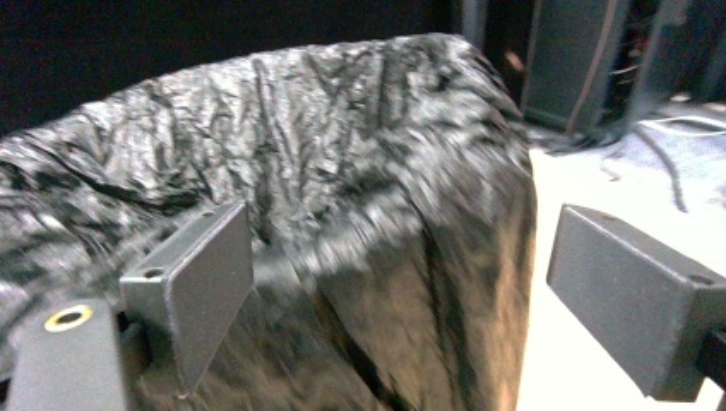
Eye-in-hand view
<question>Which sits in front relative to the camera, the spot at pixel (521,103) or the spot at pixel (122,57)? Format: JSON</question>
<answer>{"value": "spot at pixel (122,57)"}</answer>
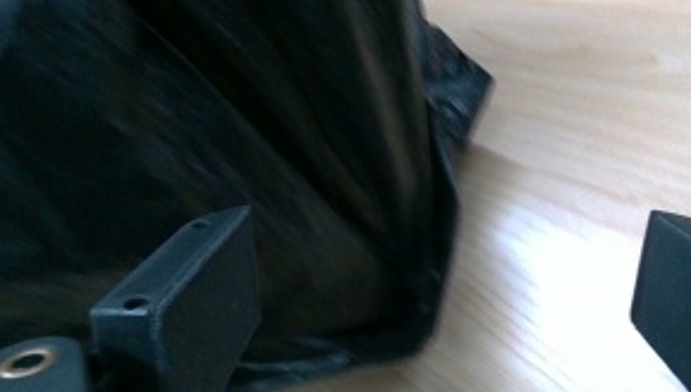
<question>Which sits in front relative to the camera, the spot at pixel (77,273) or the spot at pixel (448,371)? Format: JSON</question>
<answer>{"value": "spot at pixel (77,273)"}</answer>
